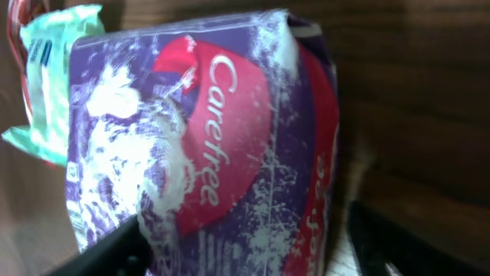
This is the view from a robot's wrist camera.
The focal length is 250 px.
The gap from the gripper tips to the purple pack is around 5.2cm.
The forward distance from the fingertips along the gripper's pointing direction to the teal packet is 11.5cm.
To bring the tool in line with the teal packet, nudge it left.
